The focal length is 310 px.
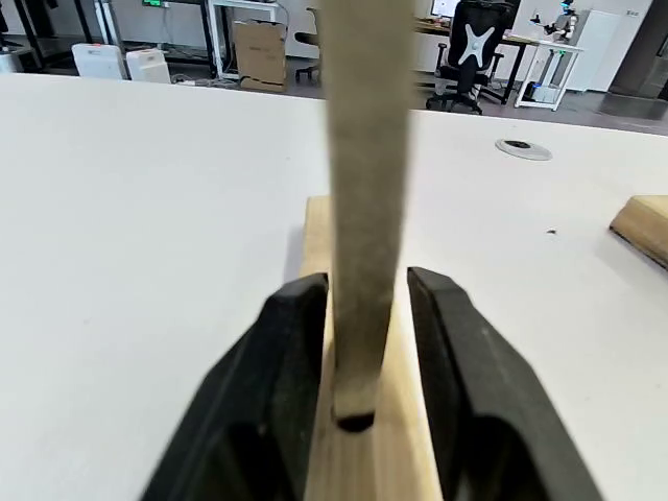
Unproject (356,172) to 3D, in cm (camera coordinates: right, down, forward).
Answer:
(0.2, -1.7, 5.5)

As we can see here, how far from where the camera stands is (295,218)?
21.8 cm

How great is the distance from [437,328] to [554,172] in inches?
14.81

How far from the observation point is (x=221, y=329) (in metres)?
0.141

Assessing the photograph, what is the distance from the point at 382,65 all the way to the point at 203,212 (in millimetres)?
193

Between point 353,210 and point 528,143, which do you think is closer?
point 353,210

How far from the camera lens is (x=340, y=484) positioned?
0.282ft

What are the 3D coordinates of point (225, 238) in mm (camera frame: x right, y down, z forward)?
(-73, -18, 192)

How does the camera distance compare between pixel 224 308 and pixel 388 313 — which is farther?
pixel 224 308

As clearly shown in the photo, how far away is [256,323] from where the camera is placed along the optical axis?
0.068 meters

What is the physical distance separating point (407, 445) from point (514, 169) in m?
0.342

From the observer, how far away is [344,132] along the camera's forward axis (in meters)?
0.052

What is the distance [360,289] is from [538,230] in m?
0.237

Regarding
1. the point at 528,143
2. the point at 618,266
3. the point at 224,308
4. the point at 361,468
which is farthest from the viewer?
the point at 528,143

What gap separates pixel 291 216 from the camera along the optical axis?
0.721 ft

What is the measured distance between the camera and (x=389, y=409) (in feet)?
0.332

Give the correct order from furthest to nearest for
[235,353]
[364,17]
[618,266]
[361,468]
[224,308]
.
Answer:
[618,266] → [224,308] → [361,468] → [235,353] → [364,17]

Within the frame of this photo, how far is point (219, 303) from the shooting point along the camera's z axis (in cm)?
15.2

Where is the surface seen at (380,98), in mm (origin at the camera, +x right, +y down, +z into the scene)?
(5, -26, 49)

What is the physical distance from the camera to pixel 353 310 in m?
0.071

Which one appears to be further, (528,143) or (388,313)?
(528,143)

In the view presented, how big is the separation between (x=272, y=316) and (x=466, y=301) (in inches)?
1.73

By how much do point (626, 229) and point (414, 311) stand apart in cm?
25.5
